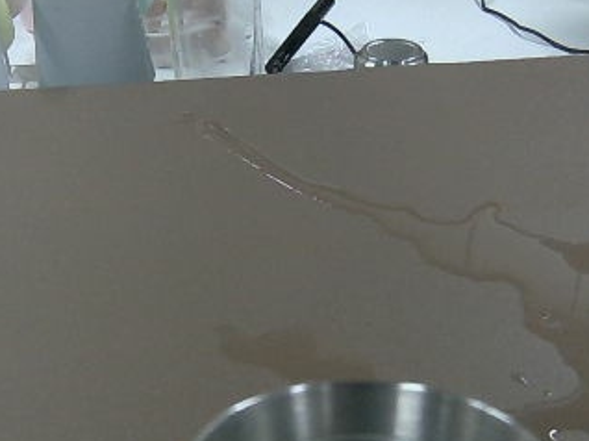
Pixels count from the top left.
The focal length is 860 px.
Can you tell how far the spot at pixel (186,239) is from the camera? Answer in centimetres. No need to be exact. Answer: 36 centimetres
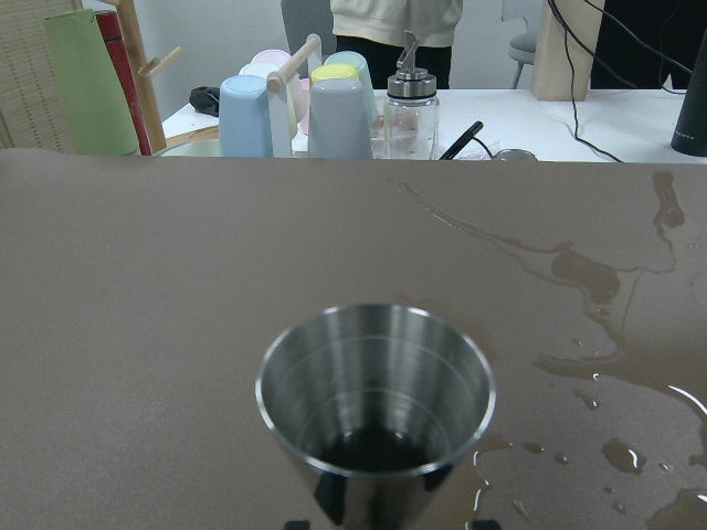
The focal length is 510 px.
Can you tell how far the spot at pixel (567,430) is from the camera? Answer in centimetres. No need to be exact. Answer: 23 centimetres
